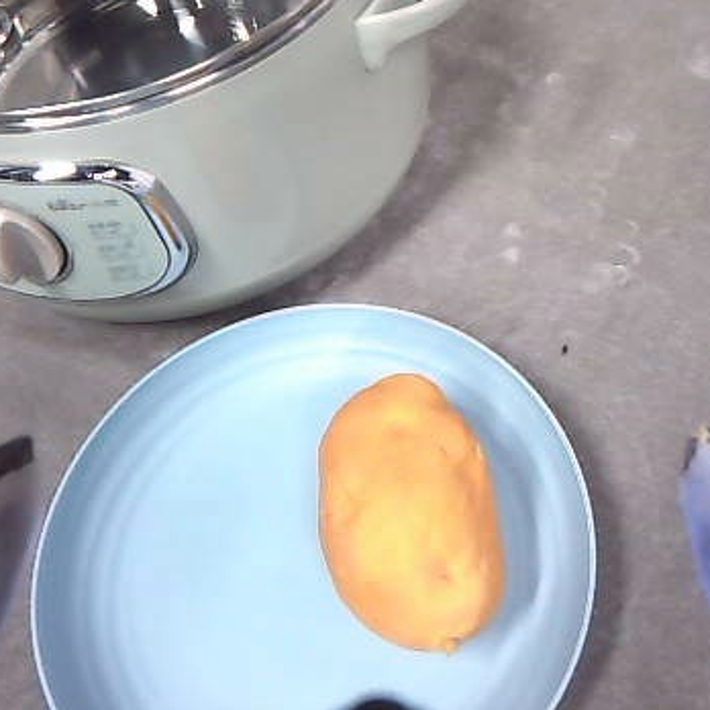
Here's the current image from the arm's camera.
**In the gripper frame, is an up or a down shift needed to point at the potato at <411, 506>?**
Down.

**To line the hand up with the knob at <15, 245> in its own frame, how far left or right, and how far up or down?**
Left: 0.131 metres, then down: 0.040 metres.

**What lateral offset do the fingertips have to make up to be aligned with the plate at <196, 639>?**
Left: 0.060 metres.

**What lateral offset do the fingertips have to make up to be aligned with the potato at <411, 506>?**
Right: 0.015 metres.

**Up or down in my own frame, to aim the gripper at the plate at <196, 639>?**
Down.

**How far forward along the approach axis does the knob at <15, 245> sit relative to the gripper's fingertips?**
Approximately 0.214 metres.

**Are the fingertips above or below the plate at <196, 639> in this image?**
Above.

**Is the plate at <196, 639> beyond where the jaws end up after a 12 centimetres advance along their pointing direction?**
Yes.

